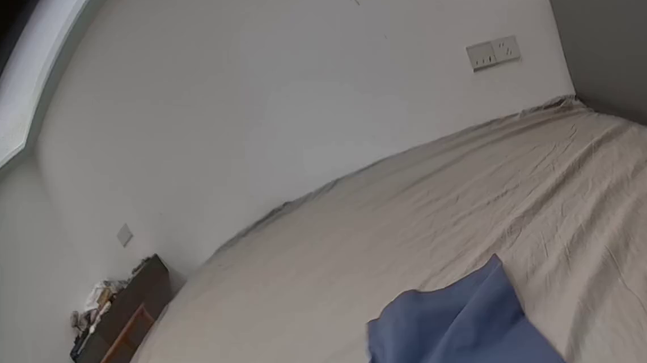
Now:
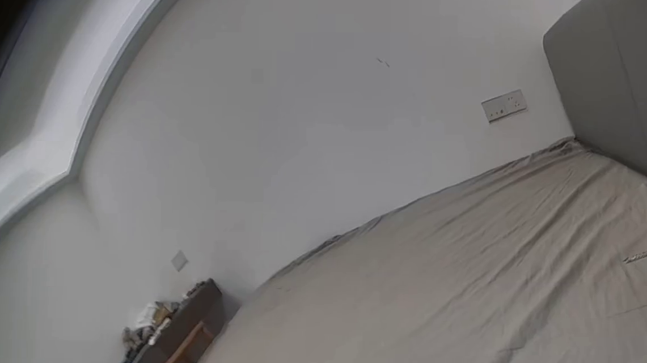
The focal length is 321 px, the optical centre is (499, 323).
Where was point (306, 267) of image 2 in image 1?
[249, 240]
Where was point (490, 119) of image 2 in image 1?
[475, 67]
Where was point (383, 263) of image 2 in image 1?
[324, 236]
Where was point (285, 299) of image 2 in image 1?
[220, 280]
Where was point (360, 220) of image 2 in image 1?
[314, 183]
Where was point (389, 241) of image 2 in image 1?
[338, 208]
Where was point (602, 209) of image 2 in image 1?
[631, 175]
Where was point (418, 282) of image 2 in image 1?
[360, 267]
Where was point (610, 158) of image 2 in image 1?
[625, 118]
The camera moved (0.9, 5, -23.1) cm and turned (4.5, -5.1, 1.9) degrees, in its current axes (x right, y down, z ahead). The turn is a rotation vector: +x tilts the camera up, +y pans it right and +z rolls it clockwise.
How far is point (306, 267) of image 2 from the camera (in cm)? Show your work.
Same point in image 1: (249, 240)
Lens distortion: too large to triangulate
Depth ≈ 134.6 cm
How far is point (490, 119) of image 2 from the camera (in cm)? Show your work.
Same point in image 1: (475, 67)
Lens distortion: too large to triangulate
Depth ≈ 120.2 cm
